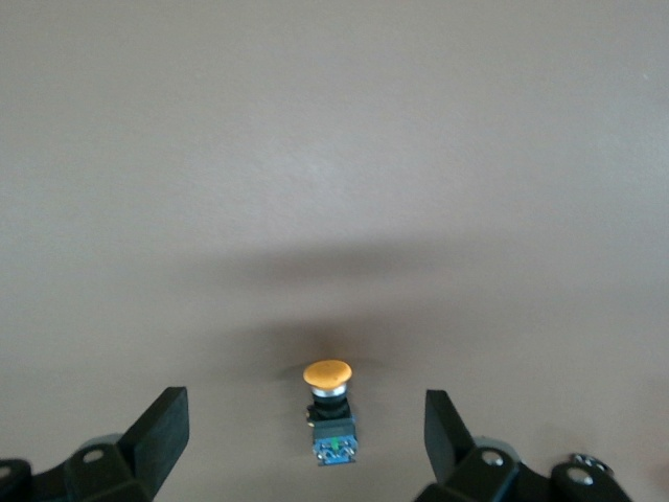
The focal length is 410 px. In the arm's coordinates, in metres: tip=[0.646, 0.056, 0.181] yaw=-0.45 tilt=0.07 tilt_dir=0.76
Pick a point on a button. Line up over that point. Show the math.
Button: pixel (329, 414)
Going straight down, the gripper lands at: (317, 311)
Error right in the picture ≈ 0.010 m
Error up in the picture ≈ -0.080 m
Picture right, in the arm's axes = (cos(yaw), sin(yaw)) = (cos(-0.45), sin(-0.45)) = (0.900, -0.435)
Picture up, in the arm's axes = (-sin(yaw), cos(yaw)) = (0.435, 0.900)
Move = error right × picture right + error up × picture up = 0.010 × (0.900, -0.435) + (-0.080) × (0.435, 0.900) = (-0.026, -0.076) m
Target = tip + move = (0.646, 0.056) + (-0.026, -0.076) = (0.620, -0.020) m
Distance to move = √((-0.026)² + (-0.076)²) = 0.080 m
Lined up before the move (within 0.02 m)? 0.080 ≥ 0.02, so no
